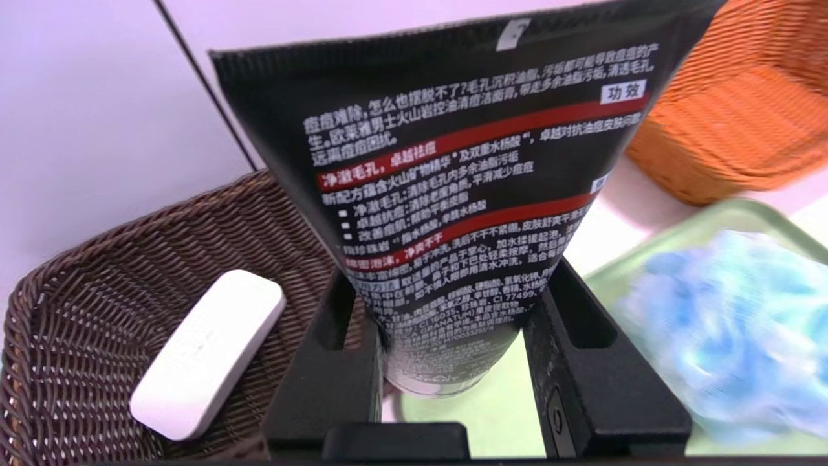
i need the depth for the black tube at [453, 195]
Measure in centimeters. About 7.6 centimeters.
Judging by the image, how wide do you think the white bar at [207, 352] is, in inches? Best guess: 2.5 inches.
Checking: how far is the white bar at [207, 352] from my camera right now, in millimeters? The camera is 304 millimeters from the white bar at [207, 352].
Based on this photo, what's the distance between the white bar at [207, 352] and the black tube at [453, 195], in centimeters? Somewhere around 29.3 centimeters.
